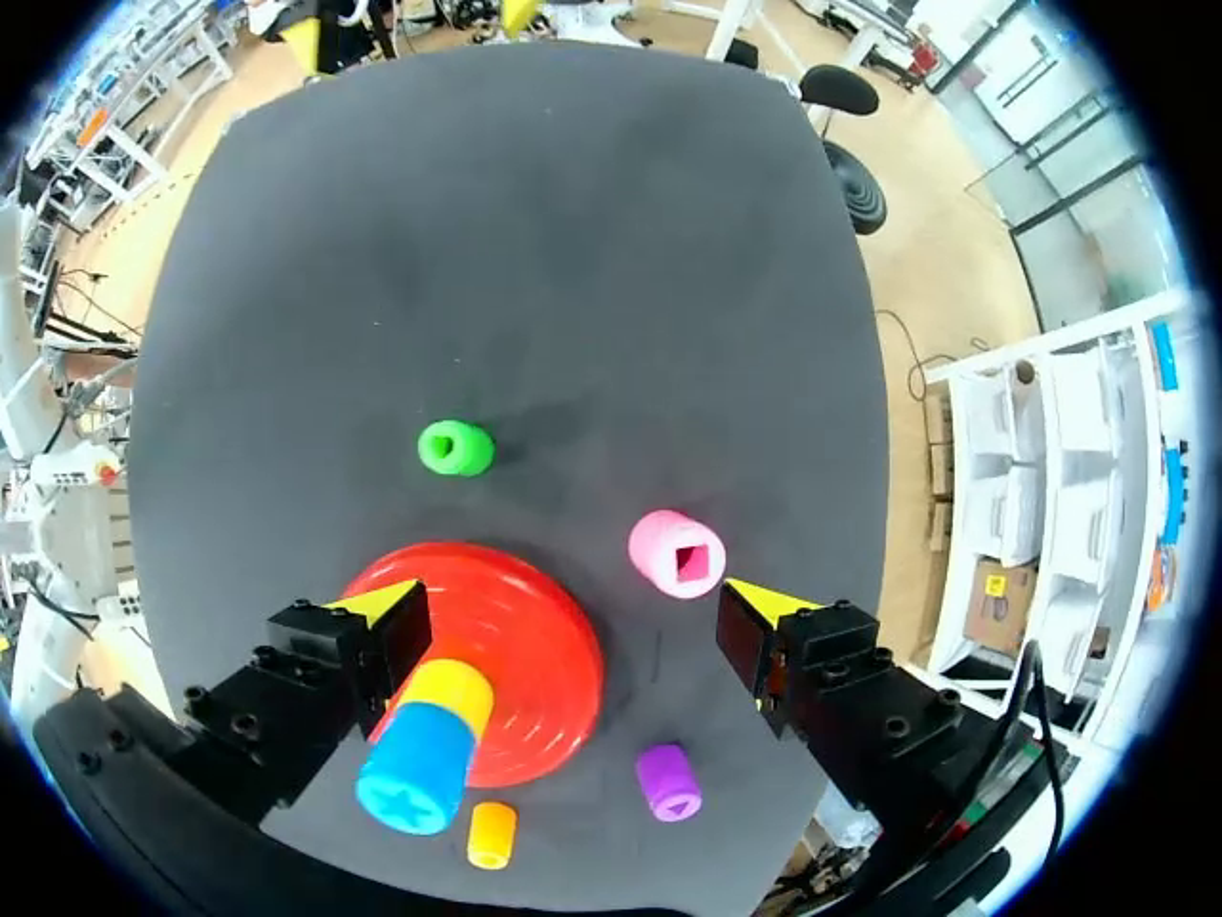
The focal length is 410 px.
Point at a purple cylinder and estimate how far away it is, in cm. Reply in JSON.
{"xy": [663, 772], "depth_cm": 19.3}
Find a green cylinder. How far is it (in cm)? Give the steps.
Pixel: (451, 447)
Opposite edges: (456, 421), (456, 474)
Apparent size = 474 - 421 = 53 px
Actual size ≈ 2.4 cm
Depth = focal length * actual size / apparent size = 410 * 2.4 / 53 = 18.6 cm
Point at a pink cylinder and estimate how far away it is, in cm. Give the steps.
Pixel: (690, 564)
Opposite edges: (659, 590), (694, 520)
Apparent size = sqrt((694 - 659)^2 + (590 - 520)^2) = 78 px
Actual size ≈ 3.6 cm
Depth = focal length * actual size / apparent size = 410 * 3.6 / 78 = 18.9 cm
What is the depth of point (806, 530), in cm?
23.1
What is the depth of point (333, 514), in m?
0.212
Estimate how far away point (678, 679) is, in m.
0.220
